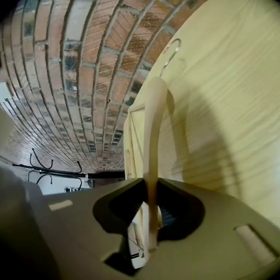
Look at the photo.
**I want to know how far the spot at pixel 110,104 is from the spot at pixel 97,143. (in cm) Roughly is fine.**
About 39 cm.

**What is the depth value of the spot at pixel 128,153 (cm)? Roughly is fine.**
About 30 cm.

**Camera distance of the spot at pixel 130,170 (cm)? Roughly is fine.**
About 27 cm.

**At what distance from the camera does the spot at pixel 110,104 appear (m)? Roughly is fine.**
About 0.33 m.

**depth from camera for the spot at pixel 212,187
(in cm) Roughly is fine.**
About 6 cm.

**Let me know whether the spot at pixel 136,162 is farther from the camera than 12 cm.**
Yes.

